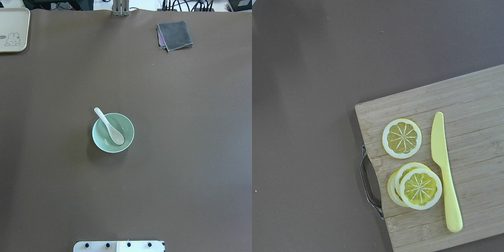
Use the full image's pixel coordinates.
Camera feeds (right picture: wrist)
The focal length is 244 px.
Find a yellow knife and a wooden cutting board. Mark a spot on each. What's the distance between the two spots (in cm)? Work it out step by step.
Yellow knife: pixel (445, 174), depth ≈ 35.2 cm
Wooden cutting board: pixel (492, 130), depth ≈ 35.9 cm
Difference across the image ≈ 9.5 cm
Depth difference = 35.9 - 35.2 = 0.7 cm
Distance = sqrt(difference across the image^2 + depth difference^2) = sqrt(9.5^2 + 0.7^2) = 9.5 cm
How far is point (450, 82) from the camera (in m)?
0.366
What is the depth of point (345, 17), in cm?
39.1
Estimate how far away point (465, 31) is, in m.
0.383
